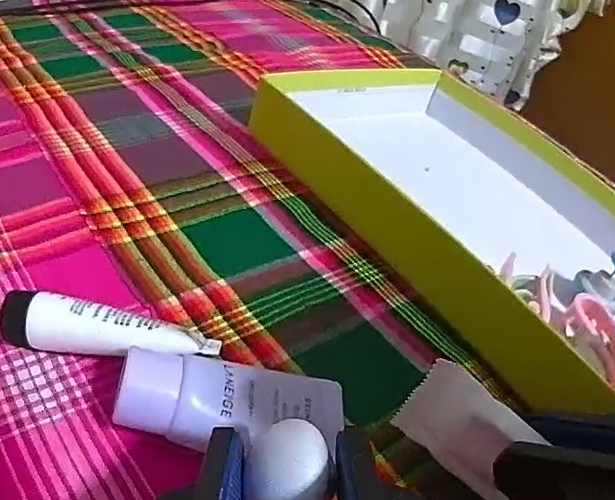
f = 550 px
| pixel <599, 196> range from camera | 29.2 cm. |
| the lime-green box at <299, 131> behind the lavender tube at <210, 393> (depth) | 11.6 cm. |
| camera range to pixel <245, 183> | 25.7 cm. |
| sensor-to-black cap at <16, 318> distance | 15.0 cm. |
